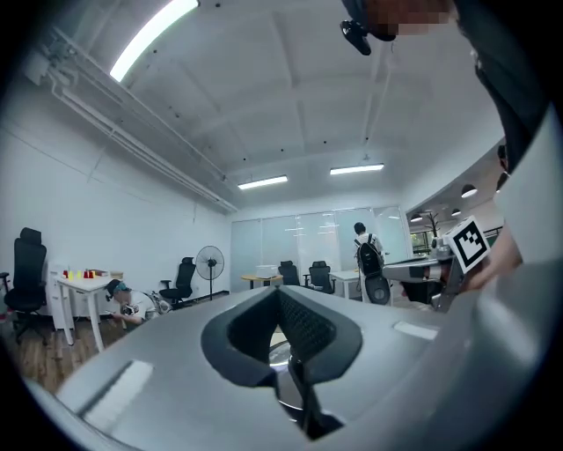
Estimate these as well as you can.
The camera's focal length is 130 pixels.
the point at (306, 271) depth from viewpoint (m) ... 3.59
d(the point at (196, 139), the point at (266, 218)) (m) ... 3.00
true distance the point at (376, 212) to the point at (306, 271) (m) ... 2.76
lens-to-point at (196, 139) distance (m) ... 2.69
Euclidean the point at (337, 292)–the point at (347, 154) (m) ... 3.78
